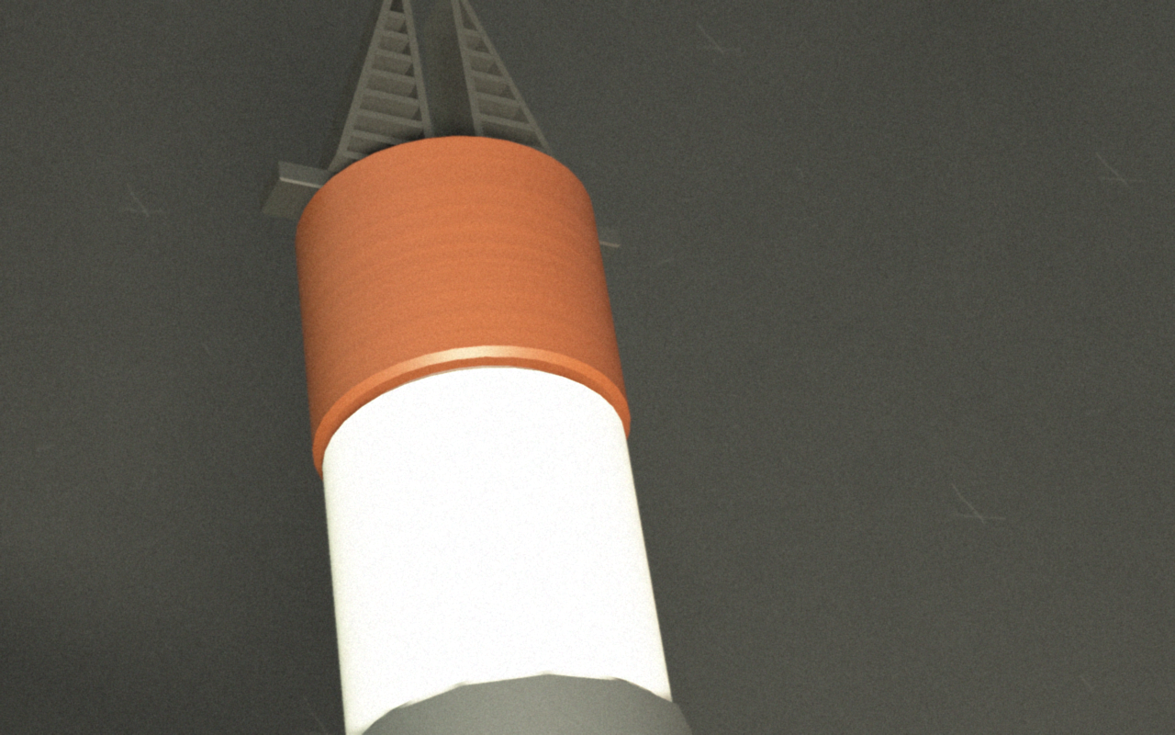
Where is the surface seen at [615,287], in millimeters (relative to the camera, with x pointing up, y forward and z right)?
(60, 1808, 21)

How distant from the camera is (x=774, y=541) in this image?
1677mm

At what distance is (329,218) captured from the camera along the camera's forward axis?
21.59 inches

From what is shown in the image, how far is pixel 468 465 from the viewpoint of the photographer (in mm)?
498

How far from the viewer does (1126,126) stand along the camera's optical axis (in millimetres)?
1898

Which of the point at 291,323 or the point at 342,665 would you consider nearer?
the point at 342,665

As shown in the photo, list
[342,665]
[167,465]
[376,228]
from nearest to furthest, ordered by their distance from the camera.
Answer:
[342,665] < [376,228] < [167,465]

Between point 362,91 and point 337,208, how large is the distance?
0.137 ft

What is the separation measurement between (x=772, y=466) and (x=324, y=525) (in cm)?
31.8

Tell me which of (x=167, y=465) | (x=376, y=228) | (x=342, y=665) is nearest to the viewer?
(x=342, y=665)

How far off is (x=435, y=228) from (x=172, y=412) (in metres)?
1.242

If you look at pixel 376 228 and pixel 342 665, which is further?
pixel 376 228

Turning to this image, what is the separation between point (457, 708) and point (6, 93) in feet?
5.086

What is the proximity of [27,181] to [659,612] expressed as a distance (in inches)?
24.26

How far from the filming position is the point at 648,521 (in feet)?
5.535

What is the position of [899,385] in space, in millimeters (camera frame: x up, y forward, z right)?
(-13, 1754, 226)

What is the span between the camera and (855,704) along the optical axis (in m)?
1.603

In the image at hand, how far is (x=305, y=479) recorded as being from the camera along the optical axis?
5.607 ft

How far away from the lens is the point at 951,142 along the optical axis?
1.889 meters

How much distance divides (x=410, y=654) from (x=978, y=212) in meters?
1.420

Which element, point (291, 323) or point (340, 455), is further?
point (291, 323)

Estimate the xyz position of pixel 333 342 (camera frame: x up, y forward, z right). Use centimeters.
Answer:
(0.6, 53.1, -5.6)

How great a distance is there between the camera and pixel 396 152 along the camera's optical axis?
54.6 cm
